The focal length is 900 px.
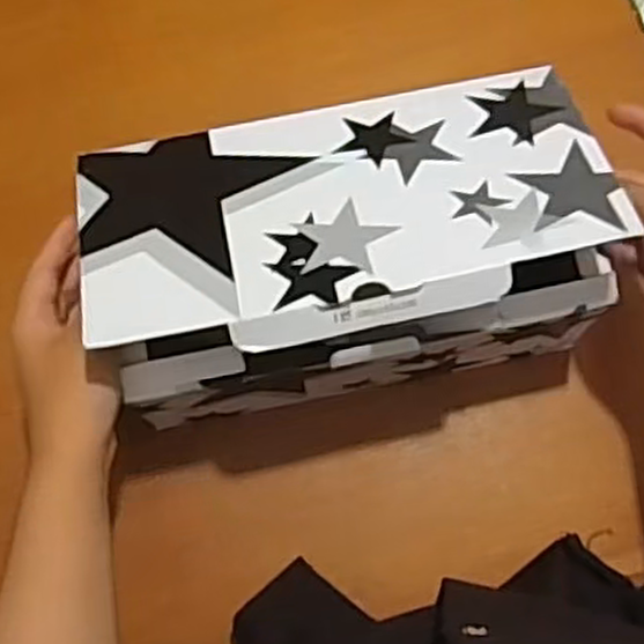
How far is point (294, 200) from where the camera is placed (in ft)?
1.586

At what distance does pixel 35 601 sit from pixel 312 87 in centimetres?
39.5

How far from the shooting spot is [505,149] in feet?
1.609

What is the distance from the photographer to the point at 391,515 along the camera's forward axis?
0.570 m

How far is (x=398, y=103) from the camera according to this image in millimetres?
523

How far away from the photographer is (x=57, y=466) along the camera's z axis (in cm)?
44.4

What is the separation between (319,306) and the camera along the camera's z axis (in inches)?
17.16

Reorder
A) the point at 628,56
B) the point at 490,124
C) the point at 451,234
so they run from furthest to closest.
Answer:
the point at 628,56 → the point at 490,124 → the point at 451,234

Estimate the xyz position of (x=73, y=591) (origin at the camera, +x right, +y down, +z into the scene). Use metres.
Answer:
(-0.117, 0.127, 0.422)

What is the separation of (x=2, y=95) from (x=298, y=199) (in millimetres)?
273

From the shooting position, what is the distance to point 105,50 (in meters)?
0.649

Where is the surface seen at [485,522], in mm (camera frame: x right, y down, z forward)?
(103, 126, 561)

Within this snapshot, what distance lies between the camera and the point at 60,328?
0.487 meters

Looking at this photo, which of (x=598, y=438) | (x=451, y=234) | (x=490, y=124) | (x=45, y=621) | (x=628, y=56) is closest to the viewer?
(x=45, y=621)

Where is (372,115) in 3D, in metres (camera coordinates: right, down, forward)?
(0.029, -0.117, 0.519)

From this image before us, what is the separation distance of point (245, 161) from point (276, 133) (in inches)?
1.02

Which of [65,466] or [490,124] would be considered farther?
[490,124]

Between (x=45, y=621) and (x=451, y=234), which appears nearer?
(x=45, y=621)

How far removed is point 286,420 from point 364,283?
0.171 m

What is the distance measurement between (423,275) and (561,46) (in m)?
0.294

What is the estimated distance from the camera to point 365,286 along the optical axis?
1.443ft

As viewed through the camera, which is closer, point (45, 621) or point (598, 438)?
point (45, 621)
